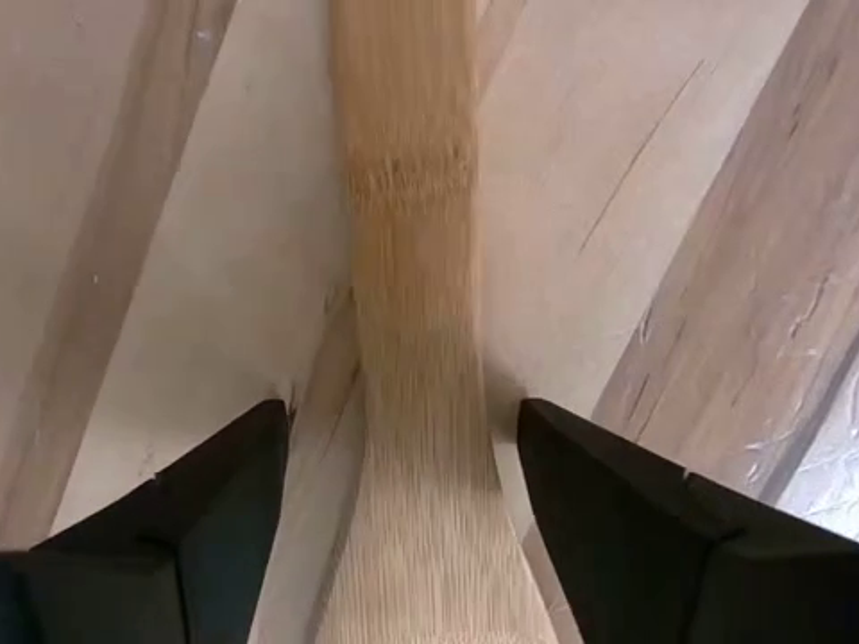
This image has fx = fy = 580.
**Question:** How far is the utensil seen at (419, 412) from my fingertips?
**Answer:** About 0.006 metres from the utensil seen at (419, 412).

